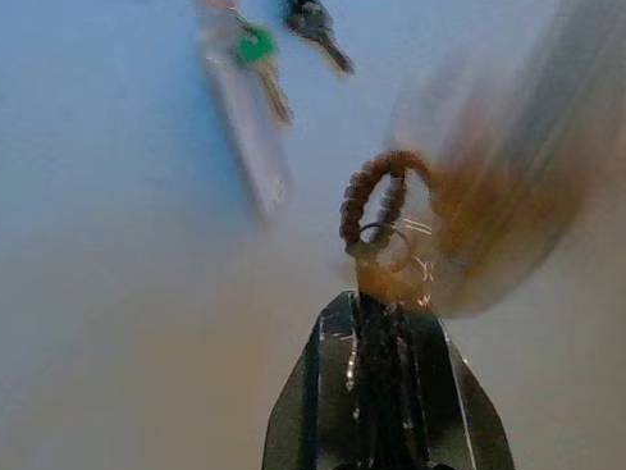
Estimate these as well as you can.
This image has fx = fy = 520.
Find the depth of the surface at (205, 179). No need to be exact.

~12 in

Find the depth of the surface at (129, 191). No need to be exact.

~11 in

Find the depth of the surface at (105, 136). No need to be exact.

~11 in

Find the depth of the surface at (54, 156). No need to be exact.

~10 in

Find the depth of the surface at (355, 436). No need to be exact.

~3 in

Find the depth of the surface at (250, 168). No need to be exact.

~12 in

